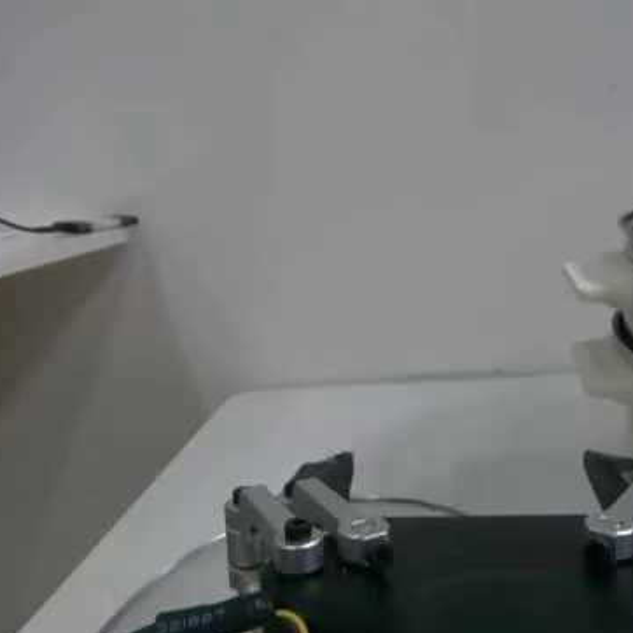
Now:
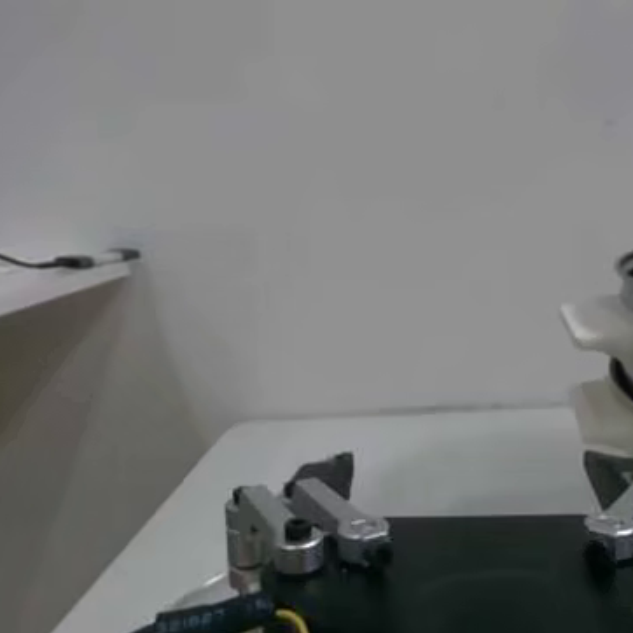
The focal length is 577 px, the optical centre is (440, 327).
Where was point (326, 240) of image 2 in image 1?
[326, 206]
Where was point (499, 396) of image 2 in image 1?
[499, 363]
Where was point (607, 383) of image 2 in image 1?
[610, 340]
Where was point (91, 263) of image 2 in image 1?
[90, 228]
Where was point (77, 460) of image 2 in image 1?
[79, 428]
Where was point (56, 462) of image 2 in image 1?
[58, 430]
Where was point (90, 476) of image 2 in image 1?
[92, 444]
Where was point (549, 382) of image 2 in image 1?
[550, 349]
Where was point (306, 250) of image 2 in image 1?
[306, 216]
